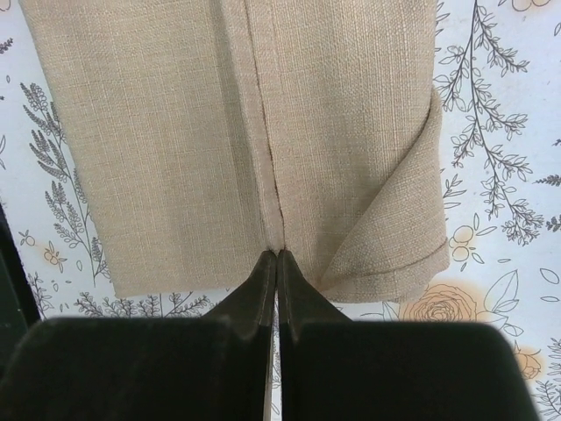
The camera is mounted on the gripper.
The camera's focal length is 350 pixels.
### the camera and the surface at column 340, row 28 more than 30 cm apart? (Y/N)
N

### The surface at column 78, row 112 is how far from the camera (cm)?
15.4 cm

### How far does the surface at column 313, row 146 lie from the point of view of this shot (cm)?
14.4 cm

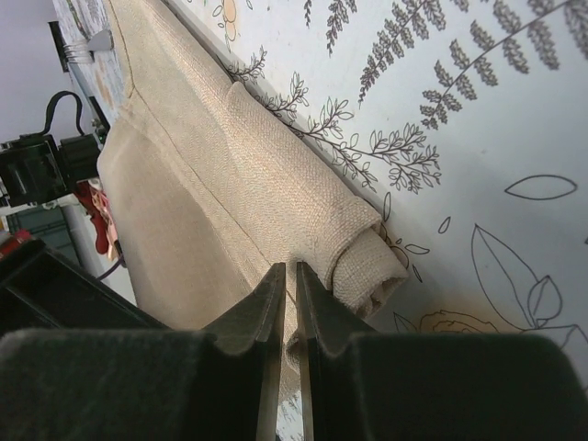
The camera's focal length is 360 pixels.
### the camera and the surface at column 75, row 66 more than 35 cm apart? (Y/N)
Y

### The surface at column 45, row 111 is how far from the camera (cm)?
73.3 cm

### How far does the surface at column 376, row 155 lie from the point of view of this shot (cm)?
10.2 cm

